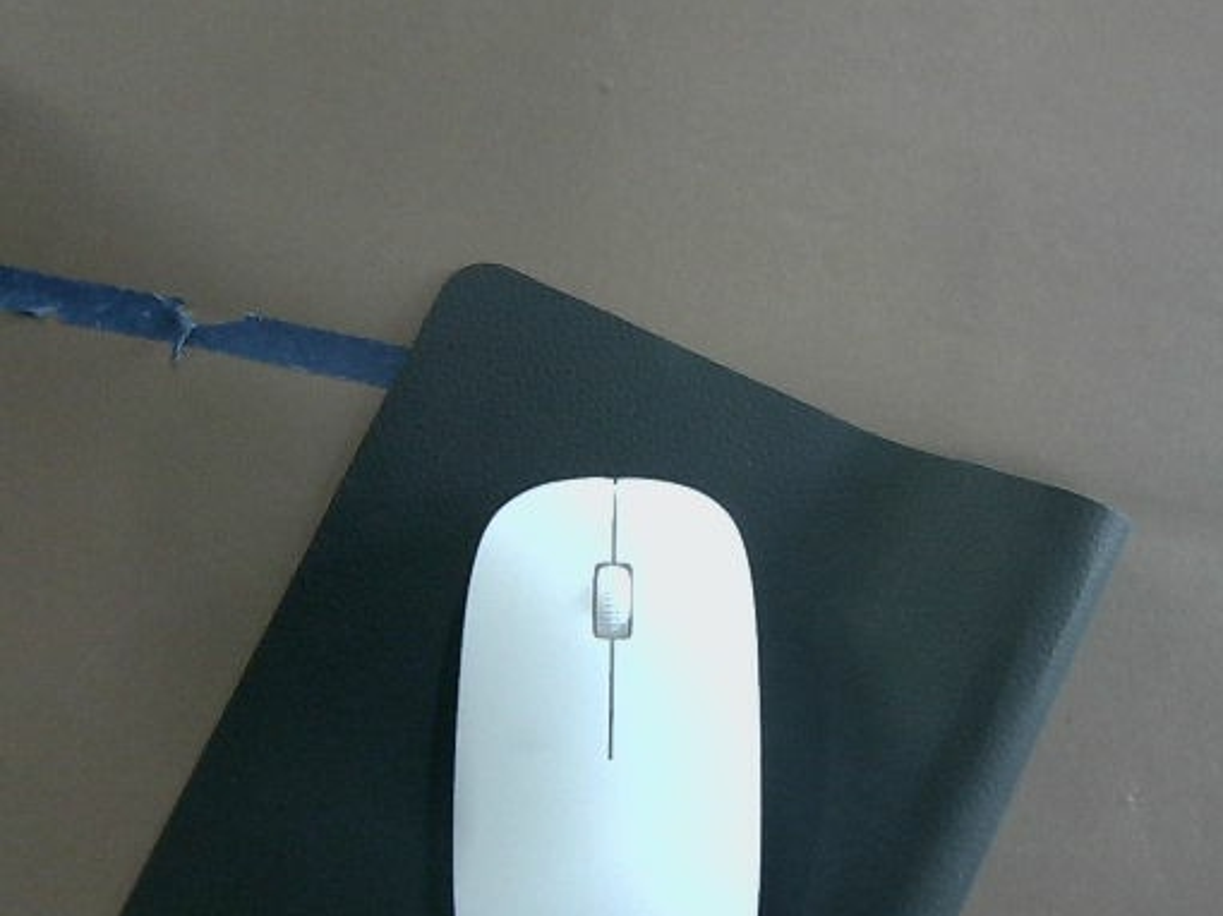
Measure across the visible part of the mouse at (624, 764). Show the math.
True size ≈ 5.8 cm
Edge pixels: (456, 764), (758, 764)
Size in the image = 758 - 456 = 302 px
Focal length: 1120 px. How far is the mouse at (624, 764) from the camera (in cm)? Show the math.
Depth = focal length × true size / size in the image = 1120 × 5.8 / 302 = 21.5 cm
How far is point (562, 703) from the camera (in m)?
0.214
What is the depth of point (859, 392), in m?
0.255
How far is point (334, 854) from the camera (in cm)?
22.2
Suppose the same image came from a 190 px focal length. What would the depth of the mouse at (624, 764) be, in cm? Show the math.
Depth = focal length × true size / size in the image = 190 × 5.8 / 302 = 3.6 cm
